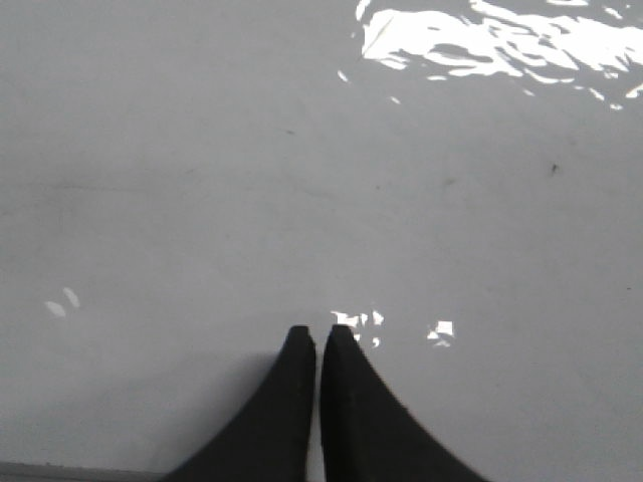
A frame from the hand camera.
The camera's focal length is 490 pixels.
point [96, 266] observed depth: 13.1 centimetres
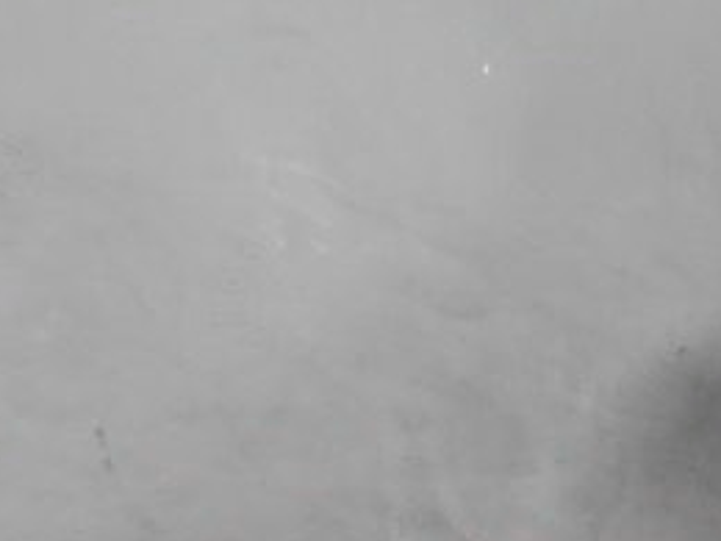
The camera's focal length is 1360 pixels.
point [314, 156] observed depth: 21.7 centimetres
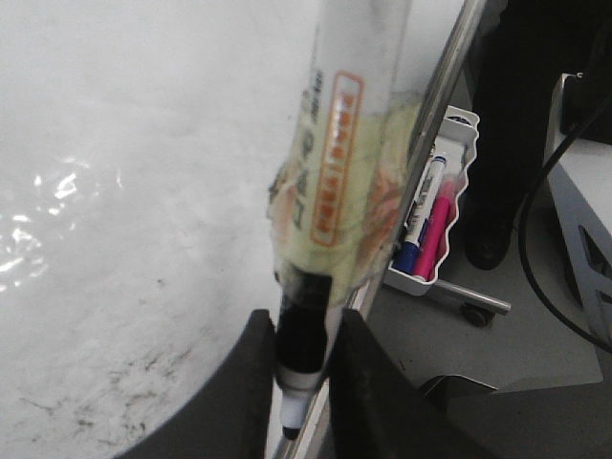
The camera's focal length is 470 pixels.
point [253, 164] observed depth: 20.5 centimetres
